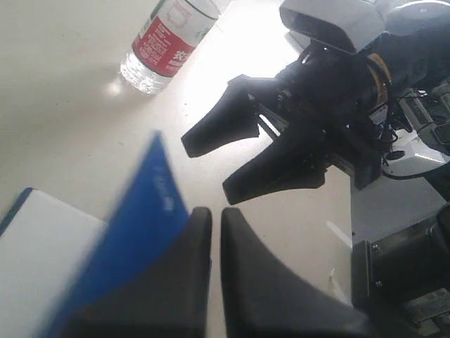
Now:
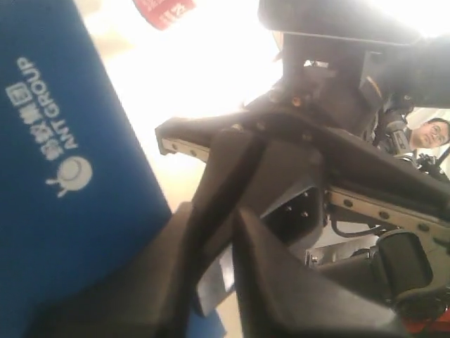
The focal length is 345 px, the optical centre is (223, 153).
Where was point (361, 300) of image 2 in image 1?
on the gripper
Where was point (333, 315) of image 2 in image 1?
on the gripper
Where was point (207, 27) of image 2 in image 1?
[217, 54]
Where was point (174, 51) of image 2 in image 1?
[189, 88]
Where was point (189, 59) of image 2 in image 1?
[204, 90]
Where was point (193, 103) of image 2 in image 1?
hidden
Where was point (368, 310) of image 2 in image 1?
on the gripper
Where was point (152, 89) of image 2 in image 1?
[173, 128]
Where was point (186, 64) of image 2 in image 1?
[202, 96]
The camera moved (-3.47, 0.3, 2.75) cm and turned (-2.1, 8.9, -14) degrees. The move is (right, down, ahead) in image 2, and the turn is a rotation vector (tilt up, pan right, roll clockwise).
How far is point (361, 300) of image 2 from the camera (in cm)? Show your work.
Same point in image 1: it moves with the camera, so can't triangulate
Estimated depth: about 6.3 cm
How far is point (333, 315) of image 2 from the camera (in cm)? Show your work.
Same point in image 1: it moves with the camera, so can't triangulate
Estimated depth: about 5.5 cm
